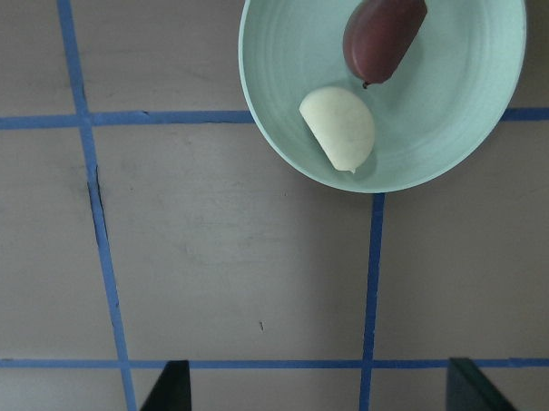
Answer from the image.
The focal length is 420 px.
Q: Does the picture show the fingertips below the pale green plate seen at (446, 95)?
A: Yes.
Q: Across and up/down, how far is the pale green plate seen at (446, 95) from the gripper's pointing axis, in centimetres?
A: You'd move 11.3 cm to the right and 13.4 cm up.
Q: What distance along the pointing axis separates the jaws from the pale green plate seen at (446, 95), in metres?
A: Around 0.174 m to go.
